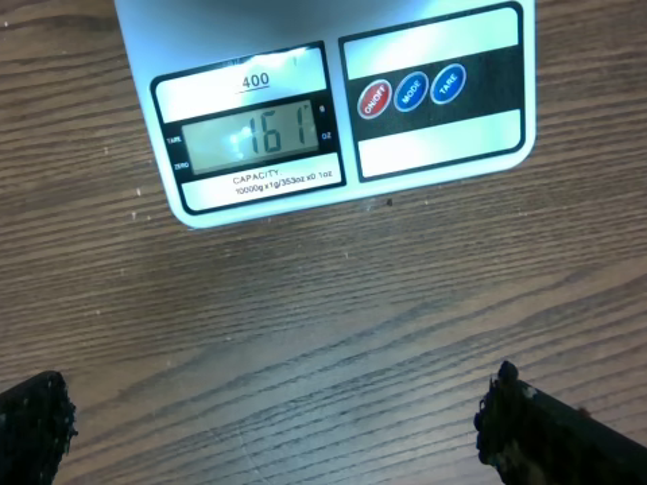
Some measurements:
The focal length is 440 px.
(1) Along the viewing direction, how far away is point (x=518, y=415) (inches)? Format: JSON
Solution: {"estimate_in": 3.6}
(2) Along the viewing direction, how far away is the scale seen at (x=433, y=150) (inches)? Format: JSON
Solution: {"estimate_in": 7.1}
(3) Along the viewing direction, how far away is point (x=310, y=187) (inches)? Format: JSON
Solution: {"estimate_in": 7.1}
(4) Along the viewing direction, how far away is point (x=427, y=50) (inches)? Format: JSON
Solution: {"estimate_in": 6.6}
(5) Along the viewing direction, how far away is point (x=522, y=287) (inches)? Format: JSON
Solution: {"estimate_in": 8.4}
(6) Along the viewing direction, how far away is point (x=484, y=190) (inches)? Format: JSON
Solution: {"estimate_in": 8.0}
